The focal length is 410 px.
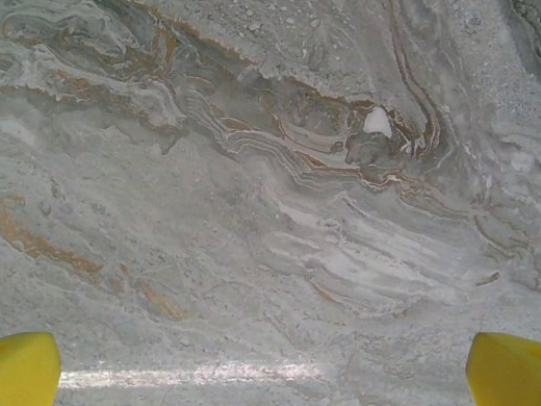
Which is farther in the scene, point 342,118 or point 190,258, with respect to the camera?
point 342,118

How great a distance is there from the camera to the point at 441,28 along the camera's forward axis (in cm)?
27.5

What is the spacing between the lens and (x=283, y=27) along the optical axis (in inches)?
9.14

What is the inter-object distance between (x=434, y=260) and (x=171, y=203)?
0.602 ft

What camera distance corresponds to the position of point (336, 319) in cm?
25.6

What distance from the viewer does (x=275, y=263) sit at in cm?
23.8

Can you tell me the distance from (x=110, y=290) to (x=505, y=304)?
28.2cm

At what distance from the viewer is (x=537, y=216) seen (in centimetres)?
32.0

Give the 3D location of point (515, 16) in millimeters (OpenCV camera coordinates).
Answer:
(178, -136, 300)

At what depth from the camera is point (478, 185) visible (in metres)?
0.295

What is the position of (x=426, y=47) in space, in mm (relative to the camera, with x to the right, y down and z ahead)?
(102, -103, 271)

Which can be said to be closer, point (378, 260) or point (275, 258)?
point (275, 258)

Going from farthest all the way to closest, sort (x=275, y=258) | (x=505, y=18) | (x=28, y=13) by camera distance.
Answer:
1. (x=505, y=18)
2. (x=275, y=258)
3. (x=28, y=13)

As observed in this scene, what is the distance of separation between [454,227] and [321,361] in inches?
5.15

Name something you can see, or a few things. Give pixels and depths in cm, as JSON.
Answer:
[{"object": "table", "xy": [252, 160], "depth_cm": 23.0}]

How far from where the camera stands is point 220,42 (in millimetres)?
219

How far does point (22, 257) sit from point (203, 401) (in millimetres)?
123

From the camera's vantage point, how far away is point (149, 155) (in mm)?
208
